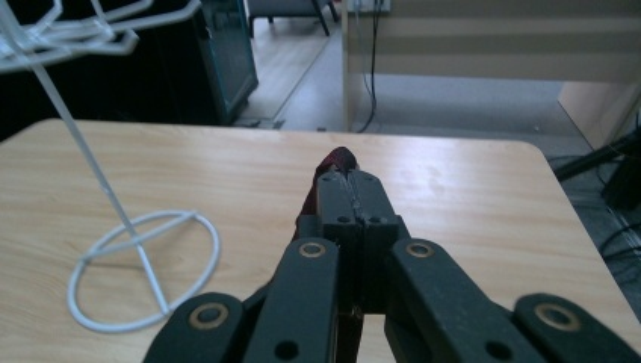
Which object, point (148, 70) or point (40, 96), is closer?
point (40, 96)

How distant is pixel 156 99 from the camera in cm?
154.6

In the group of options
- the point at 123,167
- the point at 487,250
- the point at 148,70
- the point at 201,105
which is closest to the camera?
the point at 487,250

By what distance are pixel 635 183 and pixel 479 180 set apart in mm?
1161

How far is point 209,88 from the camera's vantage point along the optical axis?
1.550 metres

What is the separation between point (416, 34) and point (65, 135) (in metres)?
1.272

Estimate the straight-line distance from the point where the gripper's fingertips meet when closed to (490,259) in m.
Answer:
0.242

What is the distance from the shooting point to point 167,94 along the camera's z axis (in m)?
1.526

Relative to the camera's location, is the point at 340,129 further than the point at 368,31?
Yes

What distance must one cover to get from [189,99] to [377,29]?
0.927 meters

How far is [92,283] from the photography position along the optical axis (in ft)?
0.991

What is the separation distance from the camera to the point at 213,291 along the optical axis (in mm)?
290

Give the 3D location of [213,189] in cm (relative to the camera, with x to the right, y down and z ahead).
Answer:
(-12.9, 1.1, 40.0)

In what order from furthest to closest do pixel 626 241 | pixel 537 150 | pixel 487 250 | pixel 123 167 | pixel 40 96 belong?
pixel 40 96 > pixel 626 241 > pixel 123 167 > pixel 537 150 > pixel 487 250

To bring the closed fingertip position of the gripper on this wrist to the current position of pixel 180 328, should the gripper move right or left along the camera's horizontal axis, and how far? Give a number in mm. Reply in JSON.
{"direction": "left", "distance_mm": 31}

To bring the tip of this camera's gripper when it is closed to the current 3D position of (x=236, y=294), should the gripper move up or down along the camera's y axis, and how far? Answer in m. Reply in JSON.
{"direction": "down", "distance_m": 0.092}

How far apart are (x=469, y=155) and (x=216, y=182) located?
322mm

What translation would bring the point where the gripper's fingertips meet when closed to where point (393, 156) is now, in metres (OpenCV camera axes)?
(0.087, -0.039, 0.316)

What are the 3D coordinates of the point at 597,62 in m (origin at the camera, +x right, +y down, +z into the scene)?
(1.098, -0.468, 1.289)

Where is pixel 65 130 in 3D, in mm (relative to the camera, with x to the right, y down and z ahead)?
(-429, -85, 550)

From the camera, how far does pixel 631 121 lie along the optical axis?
1.328m

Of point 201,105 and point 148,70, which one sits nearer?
point 148,70

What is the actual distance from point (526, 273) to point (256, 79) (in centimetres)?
216.8

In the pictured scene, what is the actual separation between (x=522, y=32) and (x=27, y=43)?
1531 millimetres

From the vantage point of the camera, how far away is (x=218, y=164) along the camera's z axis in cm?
44.0

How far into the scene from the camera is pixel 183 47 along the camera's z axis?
1.427 metres

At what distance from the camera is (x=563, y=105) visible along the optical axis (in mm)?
1837
